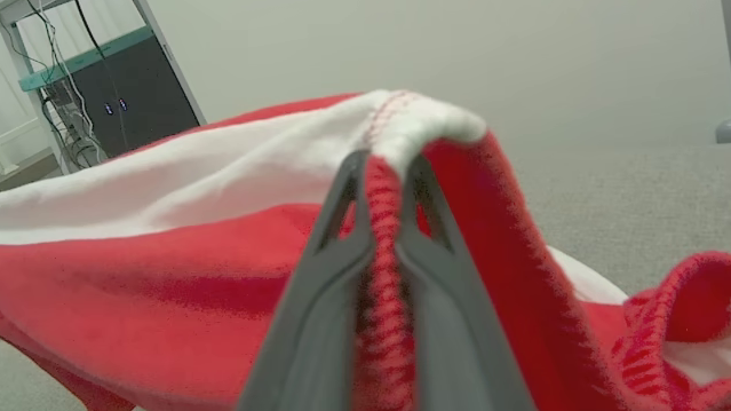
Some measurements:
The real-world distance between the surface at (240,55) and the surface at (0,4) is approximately ninety-eight centimetres.
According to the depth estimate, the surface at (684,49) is sixty-one centimetres from the camera.
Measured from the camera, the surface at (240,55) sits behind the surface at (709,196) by sixty-six centimetres.
